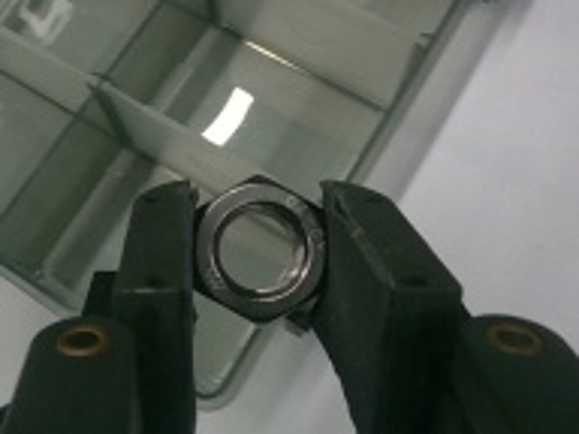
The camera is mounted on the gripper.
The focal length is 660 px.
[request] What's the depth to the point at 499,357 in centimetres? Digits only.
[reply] 6.1
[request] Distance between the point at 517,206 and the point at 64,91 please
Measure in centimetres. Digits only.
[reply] 13.2
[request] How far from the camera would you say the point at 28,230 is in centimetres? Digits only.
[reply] 16.2
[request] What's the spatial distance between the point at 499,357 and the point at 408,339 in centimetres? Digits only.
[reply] 0.9
